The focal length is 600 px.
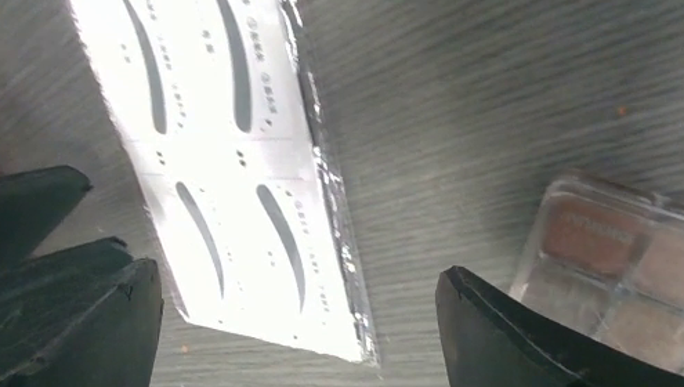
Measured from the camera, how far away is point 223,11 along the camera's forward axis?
165 millimetres

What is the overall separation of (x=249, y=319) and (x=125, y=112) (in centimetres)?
8.9

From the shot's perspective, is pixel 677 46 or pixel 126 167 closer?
pixel 677 46

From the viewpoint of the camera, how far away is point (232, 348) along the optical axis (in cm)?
24.1

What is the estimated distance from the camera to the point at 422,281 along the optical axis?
176 mm

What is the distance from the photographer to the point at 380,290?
0.611 feet

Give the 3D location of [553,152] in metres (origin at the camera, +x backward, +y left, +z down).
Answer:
(-0.140, -0.048, -0.009)

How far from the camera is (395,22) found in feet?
0.469

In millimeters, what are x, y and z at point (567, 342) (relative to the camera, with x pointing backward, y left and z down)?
(-95, -35, 23)

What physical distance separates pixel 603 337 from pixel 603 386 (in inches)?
3.51

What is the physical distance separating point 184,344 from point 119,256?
81mm

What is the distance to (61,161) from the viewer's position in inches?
9.35

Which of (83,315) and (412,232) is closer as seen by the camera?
(83,315)

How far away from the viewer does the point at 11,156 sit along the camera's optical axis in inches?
10.00

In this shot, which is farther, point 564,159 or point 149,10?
point 149,10

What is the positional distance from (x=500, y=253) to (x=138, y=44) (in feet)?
0.414

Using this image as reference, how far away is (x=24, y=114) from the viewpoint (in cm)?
23.5

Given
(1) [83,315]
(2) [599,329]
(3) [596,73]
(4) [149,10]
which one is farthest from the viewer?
(4) [149,10]

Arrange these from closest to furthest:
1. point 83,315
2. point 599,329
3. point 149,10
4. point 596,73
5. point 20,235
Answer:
point 83,315 → point 596,73 → point 599,329 → point 149,10 → point 20,235

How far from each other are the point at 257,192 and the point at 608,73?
0.108 m

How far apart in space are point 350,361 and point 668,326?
0.333 feet

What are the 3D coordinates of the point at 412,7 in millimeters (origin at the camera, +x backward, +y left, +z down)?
(-139, -16, -43)

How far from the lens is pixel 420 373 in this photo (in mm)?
195
